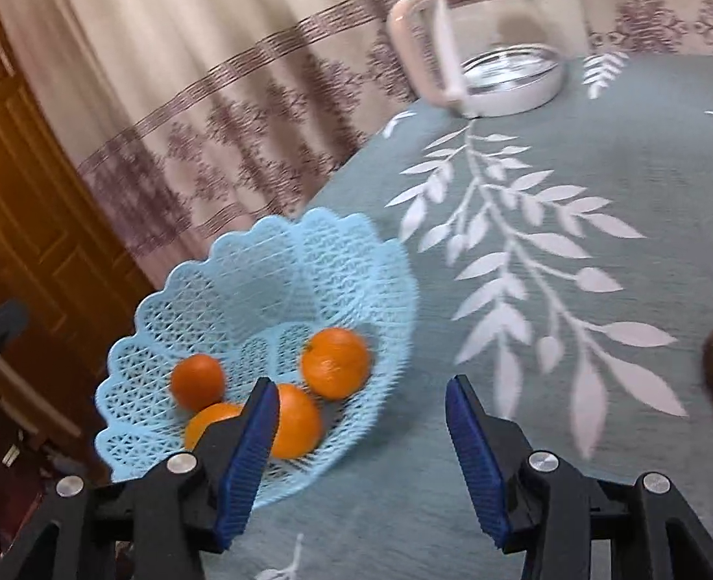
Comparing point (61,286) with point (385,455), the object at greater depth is point (61,286).
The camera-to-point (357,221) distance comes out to 24.7 centimetres.
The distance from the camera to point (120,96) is 94.8 centimetres.
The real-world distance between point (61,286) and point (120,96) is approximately 88.8 centimetres.
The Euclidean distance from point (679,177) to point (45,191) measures 189.4 centimetres.
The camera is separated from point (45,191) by 126.3 centimetres.
